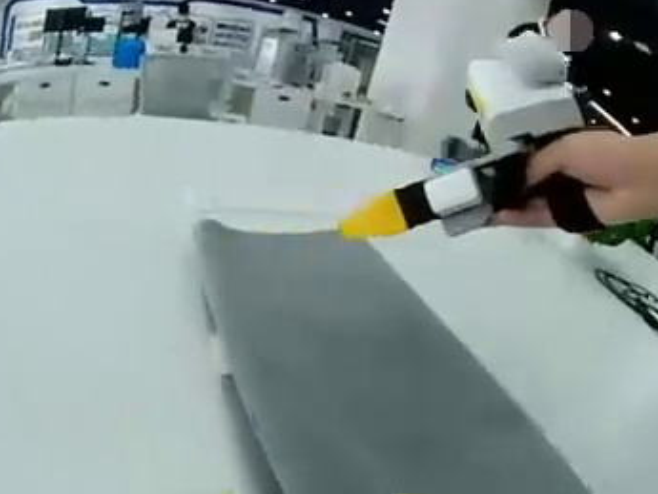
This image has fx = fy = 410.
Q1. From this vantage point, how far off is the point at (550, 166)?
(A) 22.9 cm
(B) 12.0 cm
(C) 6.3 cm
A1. A

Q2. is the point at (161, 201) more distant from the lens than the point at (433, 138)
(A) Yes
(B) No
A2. B

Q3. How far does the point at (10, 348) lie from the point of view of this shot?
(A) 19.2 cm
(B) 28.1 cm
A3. A

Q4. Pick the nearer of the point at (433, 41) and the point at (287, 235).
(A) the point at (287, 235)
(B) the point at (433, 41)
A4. A

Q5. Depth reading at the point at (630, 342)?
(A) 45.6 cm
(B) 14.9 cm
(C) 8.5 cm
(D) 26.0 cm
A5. A

